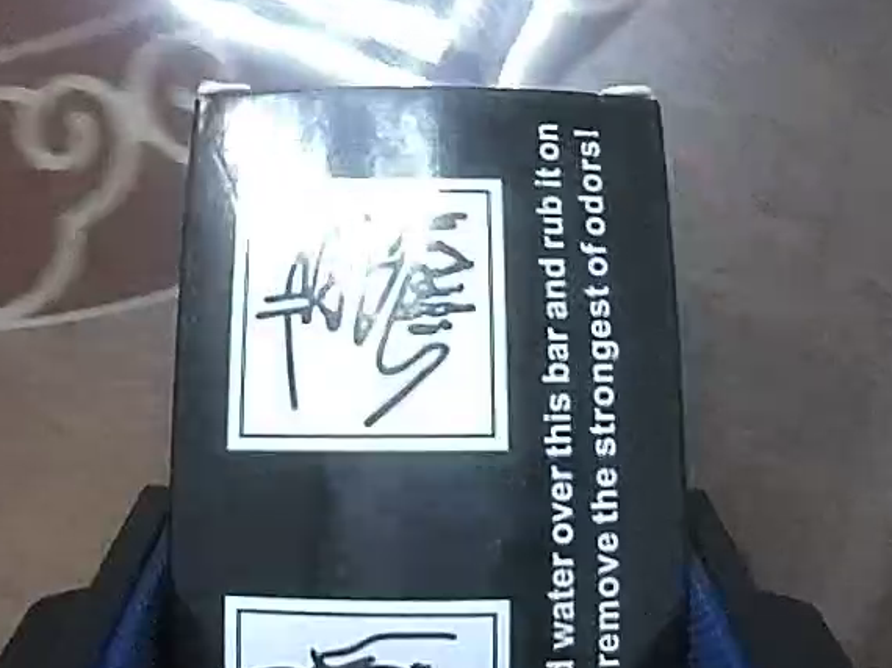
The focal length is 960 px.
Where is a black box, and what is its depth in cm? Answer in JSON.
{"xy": [426, 502], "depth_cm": 9.8}
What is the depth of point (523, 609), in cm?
9.5
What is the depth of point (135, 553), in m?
0.096
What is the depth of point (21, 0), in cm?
18.3
